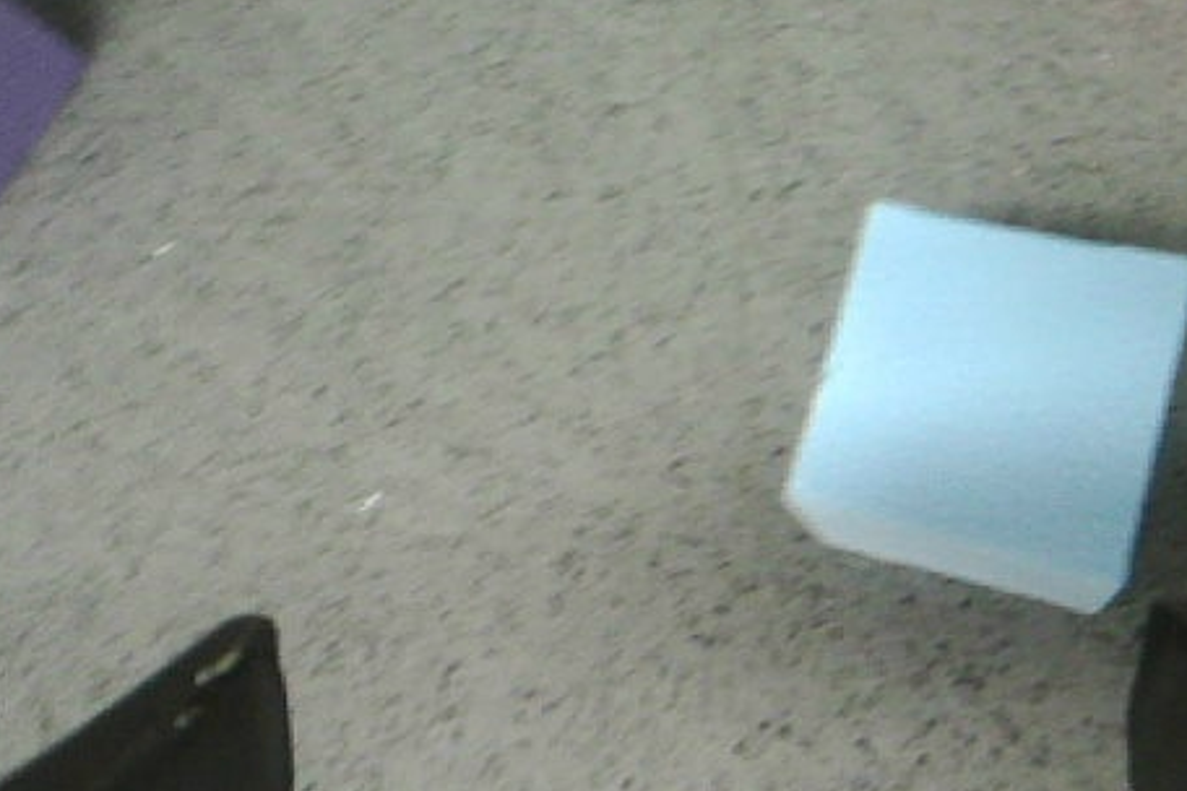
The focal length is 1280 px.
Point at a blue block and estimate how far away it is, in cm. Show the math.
Position in the image: (998, 373)
Opposite edges: (827, 362), (1156, 439)
Size in the image = sqrt((1156 - 827)^2 + (439 - 362)^2) = 338 px
Real size: about 5.8 cm
Distance from the camera = focal length * real size / size in the image = 1280 * 5.8 / 338 = 22.0 cm
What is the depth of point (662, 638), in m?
0.288
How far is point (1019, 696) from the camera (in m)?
0.270
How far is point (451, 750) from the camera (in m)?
0.291
